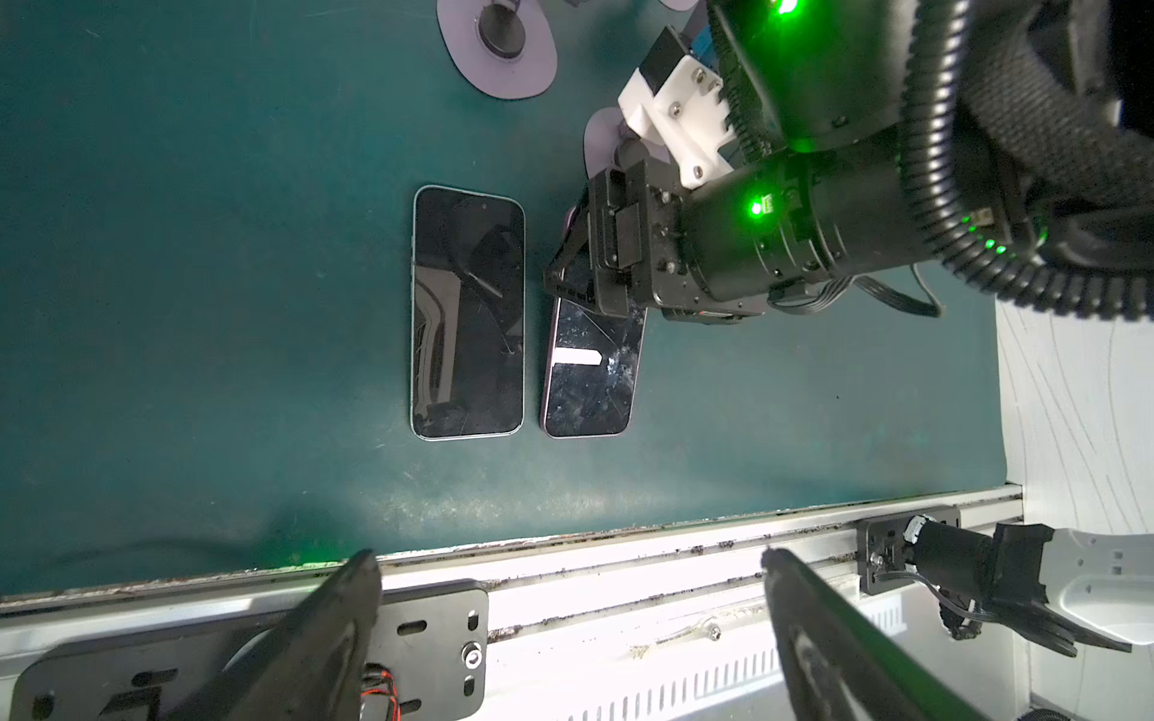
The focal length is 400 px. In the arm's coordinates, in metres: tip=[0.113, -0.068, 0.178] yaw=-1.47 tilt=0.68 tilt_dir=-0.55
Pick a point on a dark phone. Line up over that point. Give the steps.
Dark phone: at (467, 313)
Going straight down, the gripper lands at: (443, 450)
Error right in the image ≈ 0.014 m
Error up in the image ≈ 0.080 m
Image right, in the arm's axes = (cos(yaw), sin(yaw)) = (cos(-1.47), sin(-1.47)) = (0.101, -0.995)
Image up, in the arm's axes = (-sin(yaw), cos(yaw)) = (0.995, 0.101)
Move = error right × image right + error up × image up = 0.014 × (0.101, -0.995) + 0.080 × (0.995, 0.101) = (0.081, -0.006) m
New position = tip + move = (0.113, -0.068) + (0.081, -0.006) = (0.194, -0.074) m
Length of the move = √(0.081² + (-0.006)²) = 0.081 m
Lined up before the move (within 0.02 m)? 0.081 ≥ 0.02, so no
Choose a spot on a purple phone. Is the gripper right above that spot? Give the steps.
Purple phone: at (592, 380)
Going straight down, the gripper lands at: (443, 450)
Error right in the image ≈ 0.105 m
Error up in the image ≈ 0.039 m
Image right, in the arm's axes = (cos(yaw), sin(yaw)) = (cos(-1.47), sin(-1.47)) = (0.101, -0.995)
Image up, in the arm's axes = (-sin(yaw), cos(yaw)) = (0.995, 0.101)
Move = error right × image right + error up × image up = 0.105 × (0.101, -0.995) + 0.039 × (0.995, 0.101) = (0.049, -0.101) m
New position = tip + move = (0.113, -0.068) + (0.049, -0.101) = (0.162, -0.169) m
Length of the move = √(0.049² + (-0.101)²) = 0.112 m
Lined up (within 0.02 m)? 0.112 ≥ 0.02, so no
